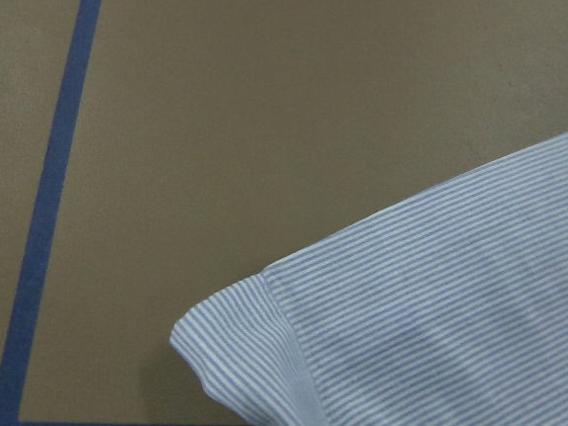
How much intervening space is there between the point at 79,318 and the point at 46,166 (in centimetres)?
6.7

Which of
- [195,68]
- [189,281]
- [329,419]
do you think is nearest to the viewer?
[329,419]

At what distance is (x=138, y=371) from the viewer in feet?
0.56

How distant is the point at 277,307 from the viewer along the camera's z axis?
0.17 meters

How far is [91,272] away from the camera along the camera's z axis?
7.17 inches

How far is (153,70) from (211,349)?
0.427 feet

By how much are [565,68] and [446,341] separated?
15.1 centimetres

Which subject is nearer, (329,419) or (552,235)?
(329,419)

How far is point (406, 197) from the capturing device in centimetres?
19.6

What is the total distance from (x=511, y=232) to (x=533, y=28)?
4.55 inches

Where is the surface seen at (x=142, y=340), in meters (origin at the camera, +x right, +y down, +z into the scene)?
(-0.053, 0.048, 0.174)

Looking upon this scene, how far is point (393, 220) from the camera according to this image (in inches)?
7.50

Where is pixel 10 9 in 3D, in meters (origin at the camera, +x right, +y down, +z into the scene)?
(-0.132, -0.099, 0.223)

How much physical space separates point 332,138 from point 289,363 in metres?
0.10

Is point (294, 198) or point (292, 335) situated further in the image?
point (294, 198)

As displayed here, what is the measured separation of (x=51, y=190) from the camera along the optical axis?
193mm

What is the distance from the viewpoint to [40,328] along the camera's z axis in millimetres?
175

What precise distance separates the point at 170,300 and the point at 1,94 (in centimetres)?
12.3

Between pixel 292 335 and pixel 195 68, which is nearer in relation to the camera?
pixel 292 335

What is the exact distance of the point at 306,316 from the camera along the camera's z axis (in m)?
0.17

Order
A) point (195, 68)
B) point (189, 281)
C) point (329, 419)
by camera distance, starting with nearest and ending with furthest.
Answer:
point (329, 419)
point (189, 281)
point (195, 68)

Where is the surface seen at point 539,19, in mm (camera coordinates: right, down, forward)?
(131, -100, 233)

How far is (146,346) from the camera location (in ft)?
0.57
